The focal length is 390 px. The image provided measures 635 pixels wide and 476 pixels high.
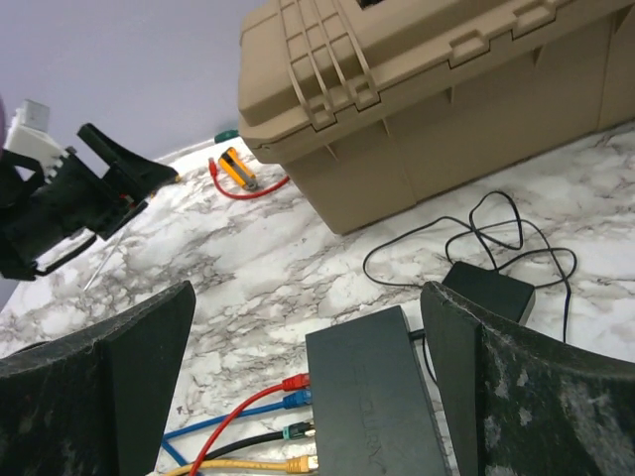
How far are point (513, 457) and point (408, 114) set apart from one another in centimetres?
31.7

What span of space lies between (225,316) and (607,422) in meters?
0.466

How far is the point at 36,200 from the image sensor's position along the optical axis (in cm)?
38.7

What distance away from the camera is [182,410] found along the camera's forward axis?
1.415ft

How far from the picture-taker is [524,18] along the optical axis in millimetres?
285

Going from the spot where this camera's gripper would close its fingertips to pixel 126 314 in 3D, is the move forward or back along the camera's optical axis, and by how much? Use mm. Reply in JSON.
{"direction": "back", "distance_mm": 40}

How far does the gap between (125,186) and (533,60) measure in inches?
16.97

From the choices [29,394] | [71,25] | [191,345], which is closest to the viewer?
[29,394]

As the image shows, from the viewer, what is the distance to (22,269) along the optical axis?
38.4 cm

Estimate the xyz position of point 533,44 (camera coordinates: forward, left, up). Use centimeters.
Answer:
(29.7, -16.5, 15.2)

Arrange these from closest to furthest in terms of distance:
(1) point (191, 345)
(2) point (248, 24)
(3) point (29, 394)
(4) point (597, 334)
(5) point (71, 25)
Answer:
(3) point (29, 394)
(4) point (597, 334)
(2) point (248, 24)
(1) point (191, 345)
(5) point (71, 25)

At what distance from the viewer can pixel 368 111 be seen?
322 millimetres

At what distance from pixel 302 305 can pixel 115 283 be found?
0.364m

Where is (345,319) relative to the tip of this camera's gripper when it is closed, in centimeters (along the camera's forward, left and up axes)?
(26.2, -3.2, -6.4)

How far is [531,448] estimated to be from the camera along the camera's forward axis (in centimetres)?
7.1

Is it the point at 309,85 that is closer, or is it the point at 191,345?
the point at 309,85

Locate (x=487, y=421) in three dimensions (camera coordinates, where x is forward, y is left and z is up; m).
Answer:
(0.089, -0.039, -0.042)

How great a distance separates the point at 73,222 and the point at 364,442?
0.366 m

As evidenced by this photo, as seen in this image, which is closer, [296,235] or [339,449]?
[339,449]

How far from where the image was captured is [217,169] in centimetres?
70.4

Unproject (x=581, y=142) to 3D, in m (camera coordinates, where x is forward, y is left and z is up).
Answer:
(0.415, -0.282, 0.106)

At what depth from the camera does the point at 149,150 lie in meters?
0.837

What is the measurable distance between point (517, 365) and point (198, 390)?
42.9 cm

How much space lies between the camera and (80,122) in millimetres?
787

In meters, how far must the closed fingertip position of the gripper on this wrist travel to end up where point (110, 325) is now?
0.069

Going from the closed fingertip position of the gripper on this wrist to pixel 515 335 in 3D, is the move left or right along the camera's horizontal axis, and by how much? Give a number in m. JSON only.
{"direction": "right", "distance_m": 0.051}

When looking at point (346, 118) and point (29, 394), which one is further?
point (346, 118)
